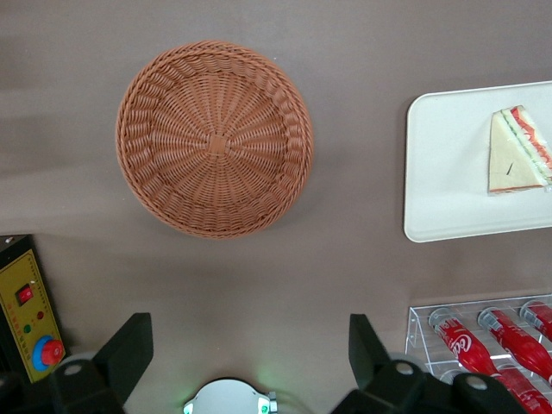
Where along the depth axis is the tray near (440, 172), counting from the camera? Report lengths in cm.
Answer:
59.2
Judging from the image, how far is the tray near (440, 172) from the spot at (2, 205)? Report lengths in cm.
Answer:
76.0
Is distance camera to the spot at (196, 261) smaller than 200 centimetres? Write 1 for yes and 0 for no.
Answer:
1
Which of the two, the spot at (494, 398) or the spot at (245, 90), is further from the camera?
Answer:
spot at (245, 90)
